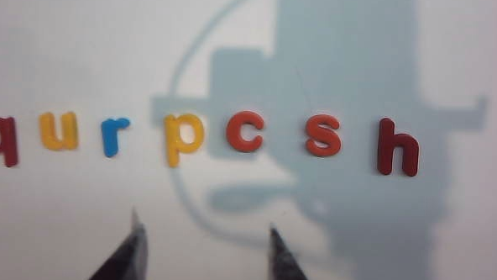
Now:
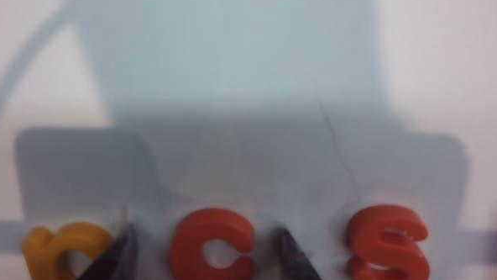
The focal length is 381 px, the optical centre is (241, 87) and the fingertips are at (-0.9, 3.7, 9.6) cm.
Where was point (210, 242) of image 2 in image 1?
[244, 126]
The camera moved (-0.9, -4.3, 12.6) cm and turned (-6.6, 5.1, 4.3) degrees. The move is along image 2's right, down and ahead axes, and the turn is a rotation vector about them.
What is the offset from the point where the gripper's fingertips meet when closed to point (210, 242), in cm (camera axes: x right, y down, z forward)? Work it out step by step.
In image 1: (244, 126)
Lens distortion: small
Without the rotation = (244, 126) rotated by (6.6, -5.1, -4.3) degrees = (211, 83)
Shift in y = 83 - 242 = -159 px
Pixels from centre = 83 - 87 = -4 px
Depth = (focal length · move down - pixels from centre · move ahead) / shift = (381 · (-4.3) - (-4) · 12.6) / (-159) = (-1638.3 - (-50.4)) / (-159) = -1587.9 / (-159) = 10.0 cm
Right of the camera = (x - centre x) · depth / focal length = (210 - 241) · 10.0 / 381 = -0.8 cm
Down from the camera = (y - centre y) · depth / focal length = (242 - 87) · 10.0 / 381 = 4.1 cm
From the fingertips = (right, down, depth) - fingertips = (-0.8, 4.1, 10.0) - (-0.9, 3.7, 9.6) = (0.1, 0.4, 0.4) cm
Between the fingers? yes
